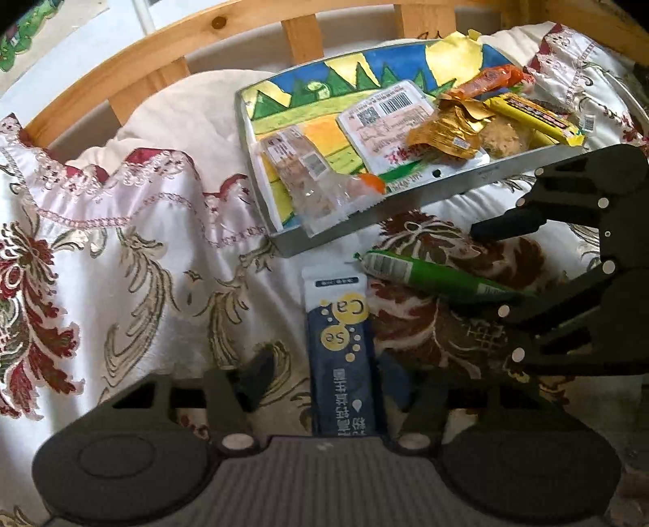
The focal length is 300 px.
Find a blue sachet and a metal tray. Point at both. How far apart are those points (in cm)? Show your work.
Blue sachet: at (345, 349), depth ≈ 16.5 cm
Metal tray: at (365, 221), depth ≈ 22.3 cm
Offset in the image plane ≈ 8.5 cm
Depth offset = 22.3 - 16.5 = 5.8 cm
Straight-line distance = √(offset in the image plane² + depth offset²) = √(8.5² + 5.8²) = 10.3 cm
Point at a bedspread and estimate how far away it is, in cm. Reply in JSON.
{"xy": [122, 251], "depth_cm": 19.6}
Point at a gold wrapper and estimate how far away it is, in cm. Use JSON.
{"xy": [446, 130], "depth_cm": 21.6}
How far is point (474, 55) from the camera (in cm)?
29.4
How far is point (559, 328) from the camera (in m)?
0.102
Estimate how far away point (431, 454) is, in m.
0.055
